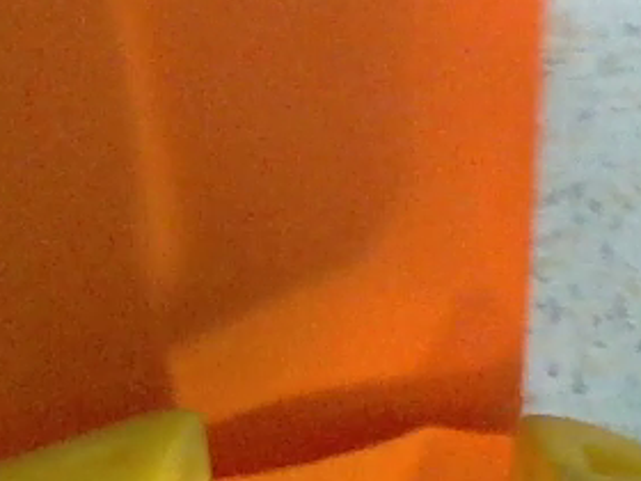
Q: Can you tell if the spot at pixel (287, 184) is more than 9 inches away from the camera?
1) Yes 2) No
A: 2
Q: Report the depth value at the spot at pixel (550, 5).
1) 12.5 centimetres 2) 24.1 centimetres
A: 1
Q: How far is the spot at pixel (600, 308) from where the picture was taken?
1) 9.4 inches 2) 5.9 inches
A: 2
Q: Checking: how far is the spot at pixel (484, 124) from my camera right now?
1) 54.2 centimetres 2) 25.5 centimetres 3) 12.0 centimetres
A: 3
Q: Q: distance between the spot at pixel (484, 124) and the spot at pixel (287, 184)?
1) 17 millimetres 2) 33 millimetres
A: 2
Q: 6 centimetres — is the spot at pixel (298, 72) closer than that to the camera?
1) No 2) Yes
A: 1
